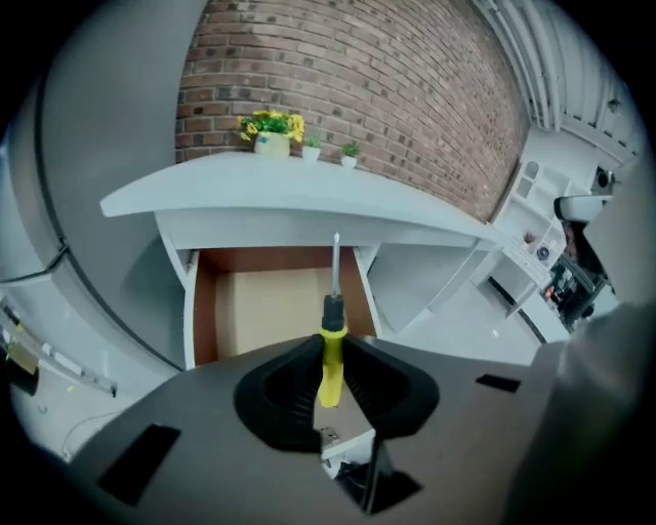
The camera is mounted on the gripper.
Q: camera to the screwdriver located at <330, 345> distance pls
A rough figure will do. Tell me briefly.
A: Approximately 4 in.
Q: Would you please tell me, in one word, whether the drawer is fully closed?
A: No
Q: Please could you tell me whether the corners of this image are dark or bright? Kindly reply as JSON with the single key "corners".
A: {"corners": "dark"}
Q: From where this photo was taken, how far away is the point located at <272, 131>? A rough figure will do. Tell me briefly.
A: Approximately 15 in.
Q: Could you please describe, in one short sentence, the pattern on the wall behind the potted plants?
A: The wall has rows of reddish-brown bricks separated by lighter mortar lines.
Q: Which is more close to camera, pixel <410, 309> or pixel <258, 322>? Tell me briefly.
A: Pixel <258, 322> is the nearer one.
